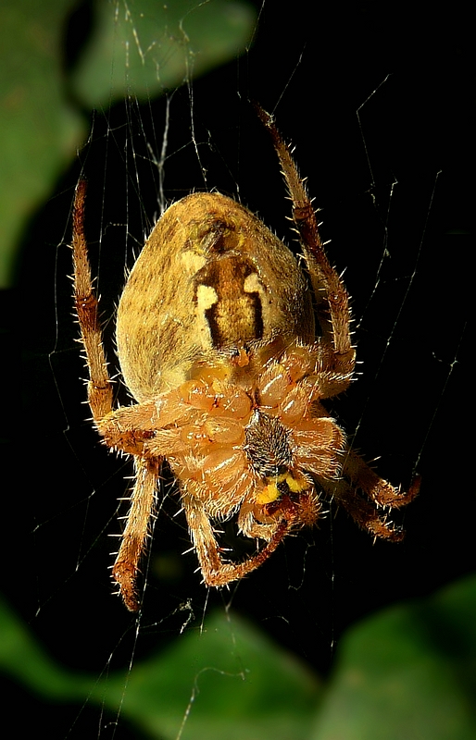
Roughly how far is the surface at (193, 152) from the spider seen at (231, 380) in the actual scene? I'd say 2.1 centimeters.
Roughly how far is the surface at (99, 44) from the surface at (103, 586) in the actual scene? I'd say 3.3 centimeters.
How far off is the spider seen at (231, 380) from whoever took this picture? Approximately 5.2 centimeters.
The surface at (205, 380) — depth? About 5.2 centimeters.
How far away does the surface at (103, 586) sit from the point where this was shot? 6.3 centimeters from the camera.
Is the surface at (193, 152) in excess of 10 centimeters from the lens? no
